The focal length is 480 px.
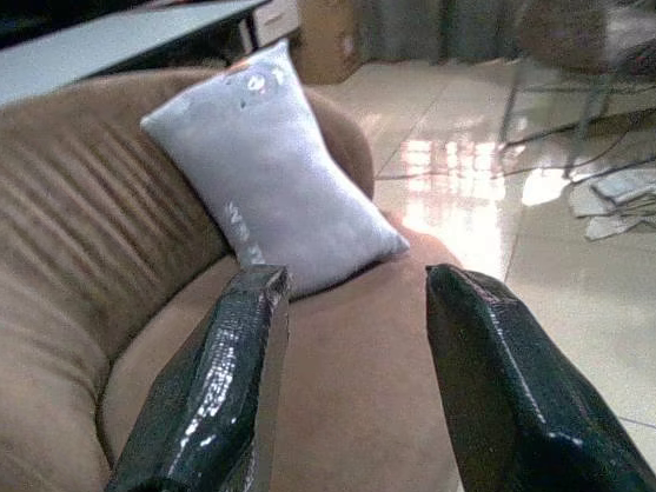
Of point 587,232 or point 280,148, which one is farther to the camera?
point 587,232

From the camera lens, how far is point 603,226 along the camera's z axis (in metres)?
1.274

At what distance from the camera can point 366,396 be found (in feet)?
1.806

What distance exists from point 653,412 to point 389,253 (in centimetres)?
58.1

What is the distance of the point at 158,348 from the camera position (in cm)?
70.0

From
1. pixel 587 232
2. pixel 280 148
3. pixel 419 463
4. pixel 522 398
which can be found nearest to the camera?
pixel 522 398

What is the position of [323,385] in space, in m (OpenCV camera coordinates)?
(-0.006, 0.163, 0.564)

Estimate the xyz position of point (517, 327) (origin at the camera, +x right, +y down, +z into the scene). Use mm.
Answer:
(29, 12, 74)

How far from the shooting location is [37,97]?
721mm

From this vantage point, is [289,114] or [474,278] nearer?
[474,278]

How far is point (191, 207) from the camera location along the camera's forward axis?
795mm

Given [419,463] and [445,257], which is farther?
[445,257]

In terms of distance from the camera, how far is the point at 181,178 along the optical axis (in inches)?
30.96

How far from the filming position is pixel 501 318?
7.6 cm

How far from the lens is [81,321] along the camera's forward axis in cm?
64.9

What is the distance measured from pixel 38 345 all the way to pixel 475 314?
603 millimetres

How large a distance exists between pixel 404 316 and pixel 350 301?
0.254 feet

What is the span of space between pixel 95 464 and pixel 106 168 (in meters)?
0.416

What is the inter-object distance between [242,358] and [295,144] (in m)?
0.659

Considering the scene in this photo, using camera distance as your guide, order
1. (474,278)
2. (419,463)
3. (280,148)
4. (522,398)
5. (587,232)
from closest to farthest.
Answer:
1. (522,398)
2. (474,278)
3. (419,463)
4. (280,148)
5. (587,232)

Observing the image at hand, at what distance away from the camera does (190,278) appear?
816 millimetres

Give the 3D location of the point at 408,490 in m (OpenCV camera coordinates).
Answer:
(0.081, 0.248, 0.492)

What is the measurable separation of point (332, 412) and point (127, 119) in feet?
1.799
